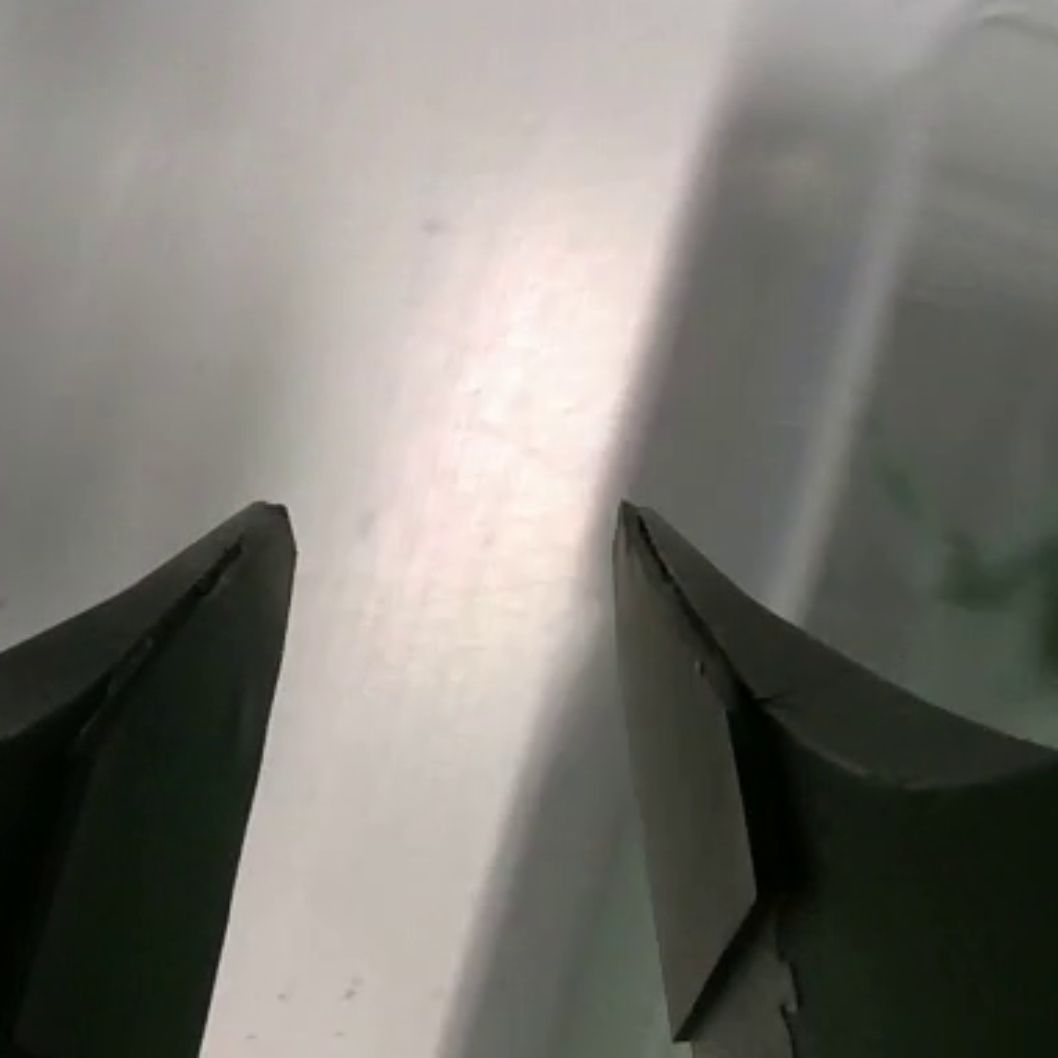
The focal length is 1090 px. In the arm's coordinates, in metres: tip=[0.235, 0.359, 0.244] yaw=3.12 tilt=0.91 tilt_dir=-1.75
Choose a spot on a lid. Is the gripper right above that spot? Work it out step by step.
Lid: pixel (995, 344)
Where the gripper would land: (343, 466)
Offset right in the image ~ 0.240 m
Offset up in the image ~ 0.046 m
Image right, in the arm's axes = (cos(yaw), sin(yaw)) = (cos(3.12), sin(3.12)) = (-1.000, 0.022)
Image up, in the arm's axes = (-sin(yaw), cos(yaw)) = (-0.022, -1.000)
Move = offset right * image right + offset up * image up = 0.240 * (-1.000, 0.022) + 0.046 * (-0.022, -1.000) = (-0.241, -0.041) m
Goal = tip + move = (0.235, 0.359) + (-0.241, -0.041) = (-0.006, 0.318) m
Length of the move = sqrt((-0.241)**2 + (-0.041)**2) = 0.244 m
Lined up (within 0.02 m)? 0.244 >= 0.02, so no
